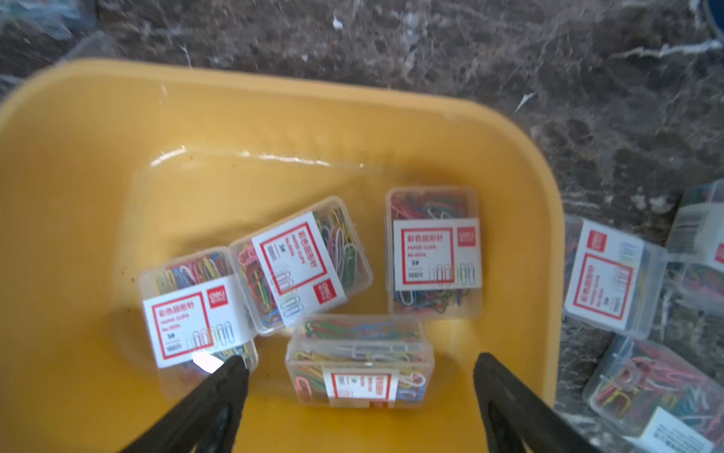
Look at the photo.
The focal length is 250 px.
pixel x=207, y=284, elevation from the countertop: 3.0 cm
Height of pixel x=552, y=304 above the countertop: 6.5 cm
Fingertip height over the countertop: 7.1 cm
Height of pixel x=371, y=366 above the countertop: 4.7 cm
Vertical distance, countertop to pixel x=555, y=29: 0.0 cm
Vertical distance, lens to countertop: 16.8 cm
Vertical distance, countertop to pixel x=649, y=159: 0.0 cm
